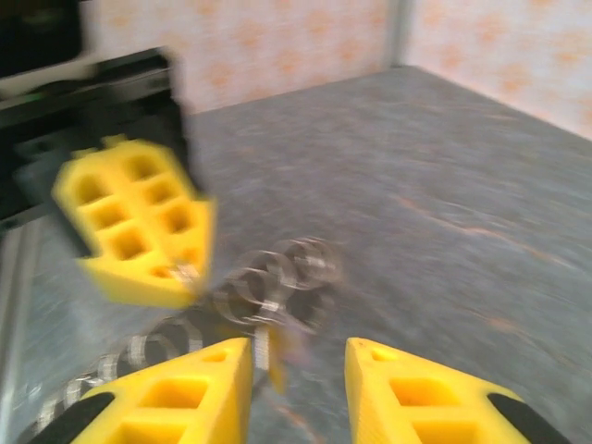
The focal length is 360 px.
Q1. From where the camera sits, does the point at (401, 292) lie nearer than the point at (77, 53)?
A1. No

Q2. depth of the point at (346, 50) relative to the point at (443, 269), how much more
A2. Approx. 43.2 centimetres

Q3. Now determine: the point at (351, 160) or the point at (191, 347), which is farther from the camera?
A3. The point at (351, 160)

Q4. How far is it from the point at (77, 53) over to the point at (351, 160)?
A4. Approx. 39.2 centimetres

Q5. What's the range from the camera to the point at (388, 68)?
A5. Approx. 82.2 centimetres

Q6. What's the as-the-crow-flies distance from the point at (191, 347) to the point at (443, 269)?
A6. Approx. 26.7 centimetres

